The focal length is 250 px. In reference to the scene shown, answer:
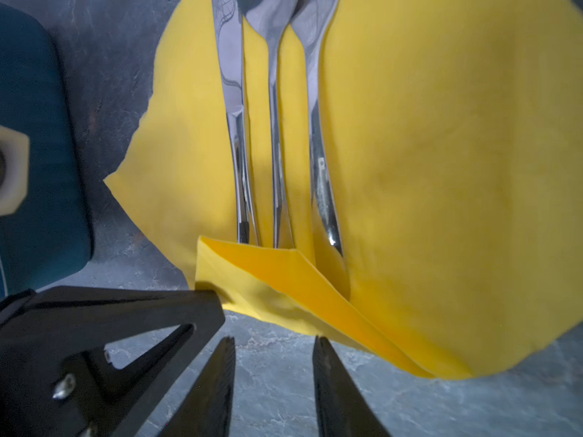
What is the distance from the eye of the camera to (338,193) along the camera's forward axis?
106 mm

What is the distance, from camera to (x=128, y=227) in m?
0.196

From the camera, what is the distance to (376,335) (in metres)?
0.104

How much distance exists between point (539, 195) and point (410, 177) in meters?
0.035

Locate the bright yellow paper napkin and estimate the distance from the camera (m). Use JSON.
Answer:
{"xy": [450, 189], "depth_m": 0.088}

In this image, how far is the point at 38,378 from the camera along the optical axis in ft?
0.268

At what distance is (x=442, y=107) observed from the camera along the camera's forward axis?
84 millimetres

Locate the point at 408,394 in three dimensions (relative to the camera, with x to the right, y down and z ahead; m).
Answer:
(0.050, 0.071, 0.114)

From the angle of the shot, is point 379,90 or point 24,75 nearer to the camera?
point 379,90

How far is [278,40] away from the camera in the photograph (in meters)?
0.103

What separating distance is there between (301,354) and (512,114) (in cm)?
12.9

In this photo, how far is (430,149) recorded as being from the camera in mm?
88

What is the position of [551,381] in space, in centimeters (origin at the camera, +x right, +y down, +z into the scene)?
(8.6, 5.1, 9.0)

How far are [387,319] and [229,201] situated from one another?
0.306ft

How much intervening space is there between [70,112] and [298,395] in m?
0.281

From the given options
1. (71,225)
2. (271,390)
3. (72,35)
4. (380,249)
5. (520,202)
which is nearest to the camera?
(520,202)

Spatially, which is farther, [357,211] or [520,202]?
[357,211]

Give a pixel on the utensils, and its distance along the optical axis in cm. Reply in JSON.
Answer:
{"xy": [275, 132], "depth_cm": 11.3}

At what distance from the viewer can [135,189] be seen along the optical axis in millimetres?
168
